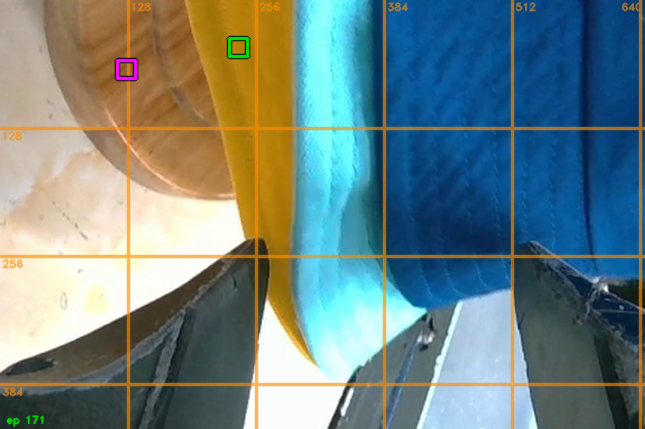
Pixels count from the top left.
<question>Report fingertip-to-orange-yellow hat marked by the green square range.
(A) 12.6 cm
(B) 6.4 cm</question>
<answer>B</answer>
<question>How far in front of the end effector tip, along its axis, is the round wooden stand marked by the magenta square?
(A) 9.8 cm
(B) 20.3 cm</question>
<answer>A</answer>
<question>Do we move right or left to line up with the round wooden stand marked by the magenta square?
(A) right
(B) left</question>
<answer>B</answer>
